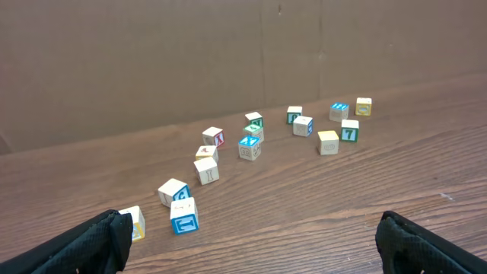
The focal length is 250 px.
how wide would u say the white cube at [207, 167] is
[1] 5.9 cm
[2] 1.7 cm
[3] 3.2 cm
[3] 3.2 cm
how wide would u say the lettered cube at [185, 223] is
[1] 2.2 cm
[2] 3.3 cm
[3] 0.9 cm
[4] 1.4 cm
[2] 3.3 cm
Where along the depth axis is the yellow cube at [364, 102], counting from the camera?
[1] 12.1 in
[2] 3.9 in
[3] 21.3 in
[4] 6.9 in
[3] 21.3 in
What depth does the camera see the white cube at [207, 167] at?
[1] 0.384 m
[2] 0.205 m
[1] 0.384 m
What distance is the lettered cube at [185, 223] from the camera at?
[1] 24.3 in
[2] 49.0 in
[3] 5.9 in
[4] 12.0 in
[4] 12.0 in
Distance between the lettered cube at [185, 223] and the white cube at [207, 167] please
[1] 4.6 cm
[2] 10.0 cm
[2] 10.0 cm
